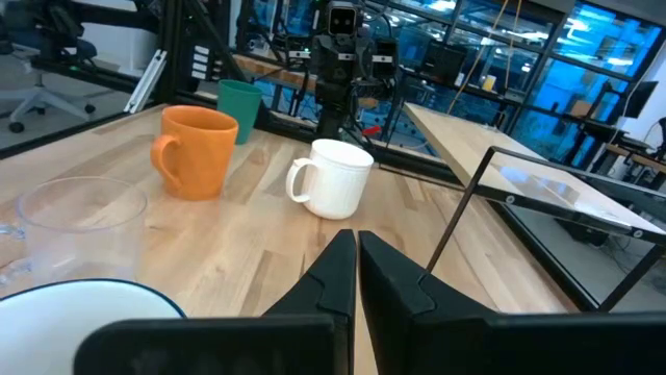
Compute the distance from the fingertips to the orange mug at (193, 147).
a) 158 mm
b) 321 mm
c) 651 mm
d) 78 mm
b
How much more forward travel do the fingers need to be level with the white mug at (338, 161)?
a) 514 mm
b) 184 mm
c) 307 mm
d) 861 mm
c
The white mug at (338, 161), left or right of the fingertips, and how much?
Left: 2 mm
